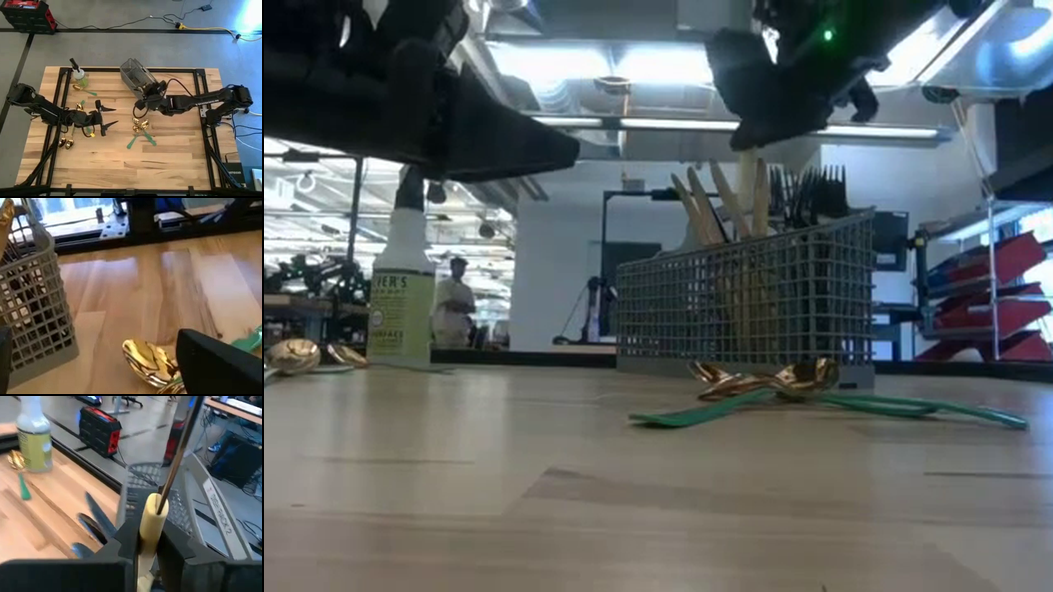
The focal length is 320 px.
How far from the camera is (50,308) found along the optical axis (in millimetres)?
310

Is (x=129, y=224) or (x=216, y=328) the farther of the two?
(x=129, y=224)

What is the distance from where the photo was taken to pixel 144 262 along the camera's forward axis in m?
0.551

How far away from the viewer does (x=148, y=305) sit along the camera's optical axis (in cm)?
43.0

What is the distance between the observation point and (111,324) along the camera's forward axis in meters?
0.403

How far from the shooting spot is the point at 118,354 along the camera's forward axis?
350 mm

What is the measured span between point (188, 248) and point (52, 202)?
112.76 inches

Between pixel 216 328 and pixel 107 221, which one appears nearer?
pixel 216 328

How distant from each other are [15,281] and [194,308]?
0.226 m

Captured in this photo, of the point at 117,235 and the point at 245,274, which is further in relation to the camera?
the point at 117,235

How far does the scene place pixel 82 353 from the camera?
357 millimetres

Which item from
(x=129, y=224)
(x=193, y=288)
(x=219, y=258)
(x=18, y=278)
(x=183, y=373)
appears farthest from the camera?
(x=129, y=224)

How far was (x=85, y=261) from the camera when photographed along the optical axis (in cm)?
59.3

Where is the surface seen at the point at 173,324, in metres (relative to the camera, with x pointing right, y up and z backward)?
(0.047, -0.032, -0.389)

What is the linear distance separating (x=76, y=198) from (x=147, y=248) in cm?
272.1

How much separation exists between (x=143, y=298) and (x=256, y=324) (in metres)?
0.140

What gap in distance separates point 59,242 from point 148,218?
193 millimetres

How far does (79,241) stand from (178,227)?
18.9cm

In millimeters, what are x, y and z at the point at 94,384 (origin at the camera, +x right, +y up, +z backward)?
(-36, -87, -313)

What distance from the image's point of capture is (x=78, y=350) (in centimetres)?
35.4

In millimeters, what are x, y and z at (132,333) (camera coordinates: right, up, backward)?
(0, -44, -380)

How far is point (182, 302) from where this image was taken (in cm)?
42.8

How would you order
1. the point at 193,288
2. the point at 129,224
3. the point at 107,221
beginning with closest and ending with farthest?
1. the point at 193,288
2. the point at 129,224
3. the point at 107,221
